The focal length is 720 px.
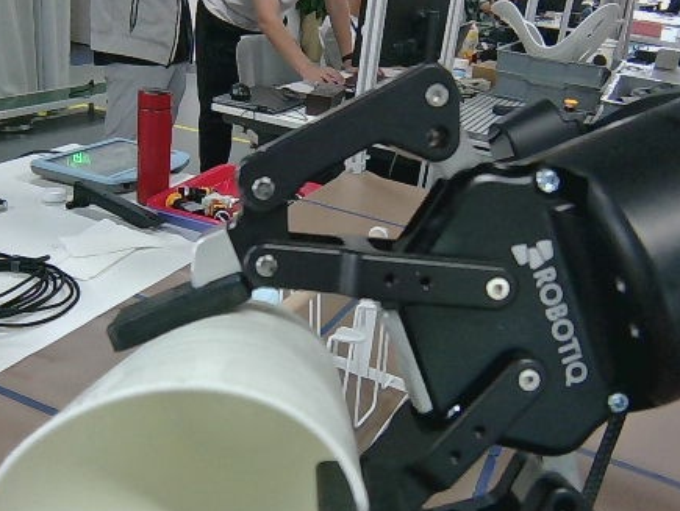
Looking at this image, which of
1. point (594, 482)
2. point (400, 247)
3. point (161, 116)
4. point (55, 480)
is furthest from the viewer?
point (161, 116)

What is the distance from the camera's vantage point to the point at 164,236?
1281 mm

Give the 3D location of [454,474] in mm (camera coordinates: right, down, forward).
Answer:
(29, 56, 189)

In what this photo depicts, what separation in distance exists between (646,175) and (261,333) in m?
0.100

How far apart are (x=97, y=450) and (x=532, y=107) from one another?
0.172 meters

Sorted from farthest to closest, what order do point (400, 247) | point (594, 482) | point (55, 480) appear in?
point (594, 482), point (400, 247), point (55, 480)

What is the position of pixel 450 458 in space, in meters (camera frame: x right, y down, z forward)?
(0.029, 0.053, 0.190)

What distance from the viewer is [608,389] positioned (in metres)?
0.196

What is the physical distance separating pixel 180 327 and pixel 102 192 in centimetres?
124.3

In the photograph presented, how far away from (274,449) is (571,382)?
0.084 m

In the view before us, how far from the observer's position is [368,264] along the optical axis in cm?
17.8

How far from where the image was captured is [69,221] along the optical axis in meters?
1.295

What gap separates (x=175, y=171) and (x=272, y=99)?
2.686 feet

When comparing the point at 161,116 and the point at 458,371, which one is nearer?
the point at 458,371

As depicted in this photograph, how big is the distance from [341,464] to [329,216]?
112.9cm

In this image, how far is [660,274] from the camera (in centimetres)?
16.8

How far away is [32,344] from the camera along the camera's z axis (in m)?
0.923

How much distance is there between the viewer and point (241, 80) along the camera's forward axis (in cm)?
270.7

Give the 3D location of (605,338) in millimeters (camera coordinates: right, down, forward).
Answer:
(69, 21, 191)

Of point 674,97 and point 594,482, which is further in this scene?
point 594,482

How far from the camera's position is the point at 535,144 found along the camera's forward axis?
0.238 meters

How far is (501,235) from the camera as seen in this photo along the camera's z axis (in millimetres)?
186
